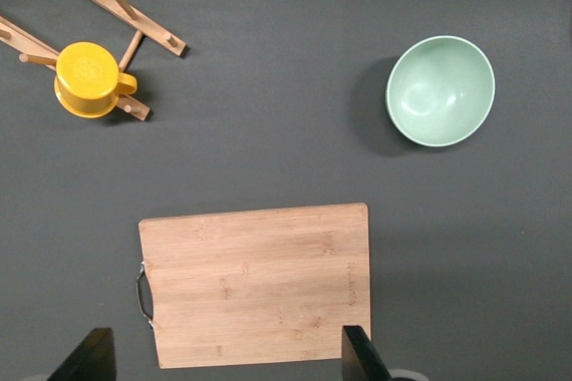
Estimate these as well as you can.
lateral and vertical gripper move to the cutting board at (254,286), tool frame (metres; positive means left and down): (-0.010, 0.094)
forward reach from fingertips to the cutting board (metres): 0.405
